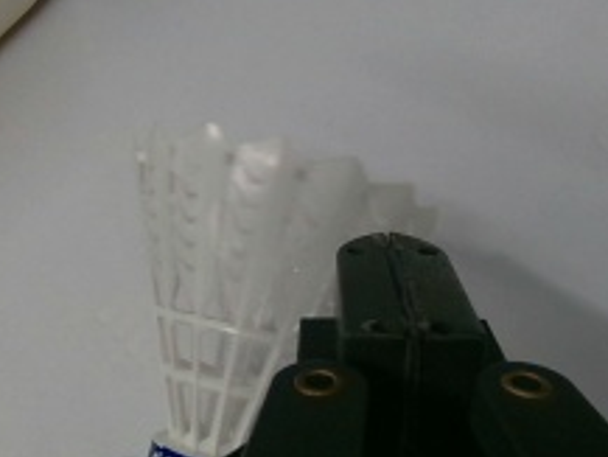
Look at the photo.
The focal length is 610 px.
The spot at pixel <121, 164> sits 8 in from the camera.
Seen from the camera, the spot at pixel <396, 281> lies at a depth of 4 in.
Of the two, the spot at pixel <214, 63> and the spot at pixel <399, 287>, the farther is the spot at pixel <214, 63>.
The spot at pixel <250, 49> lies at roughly 8 in from the camera.
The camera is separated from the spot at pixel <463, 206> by 6 in.
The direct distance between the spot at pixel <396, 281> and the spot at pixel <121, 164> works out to 5 in.
